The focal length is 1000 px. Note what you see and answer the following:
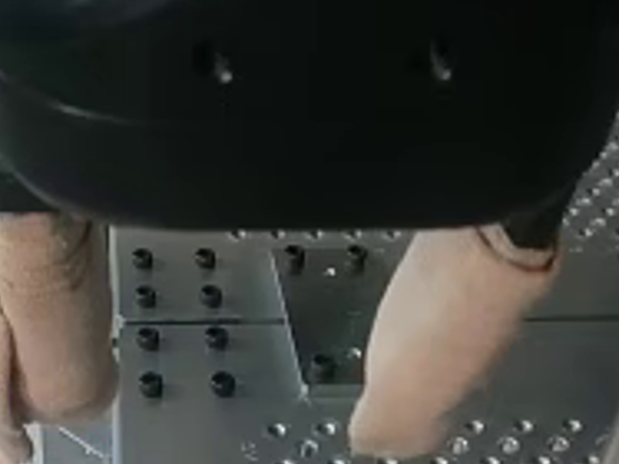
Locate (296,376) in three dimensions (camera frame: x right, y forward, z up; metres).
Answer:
(-0.005, 0.426, -0.061)

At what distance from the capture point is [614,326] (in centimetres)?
48.1

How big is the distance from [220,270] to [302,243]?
0.152ft

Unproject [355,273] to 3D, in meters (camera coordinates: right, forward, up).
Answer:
(0.022, 0.485, -0.020)

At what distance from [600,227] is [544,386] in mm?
141

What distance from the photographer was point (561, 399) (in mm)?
434

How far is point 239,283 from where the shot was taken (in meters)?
0.47

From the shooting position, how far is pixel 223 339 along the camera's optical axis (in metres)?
0.43

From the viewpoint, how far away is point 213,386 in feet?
1.34

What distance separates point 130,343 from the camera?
16.94 inches

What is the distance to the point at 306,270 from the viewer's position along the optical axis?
0.48 meters

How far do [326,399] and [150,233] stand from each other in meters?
0.14

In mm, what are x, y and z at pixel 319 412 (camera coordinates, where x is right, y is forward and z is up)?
(4, 409, -74)

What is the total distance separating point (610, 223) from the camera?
0.56 m

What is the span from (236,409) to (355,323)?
76 mm

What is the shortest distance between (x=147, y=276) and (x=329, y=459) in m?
0.14

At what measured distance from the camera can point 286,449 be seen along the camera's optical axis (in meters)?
0.39

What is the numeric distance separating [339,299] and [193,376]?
3.30 inches
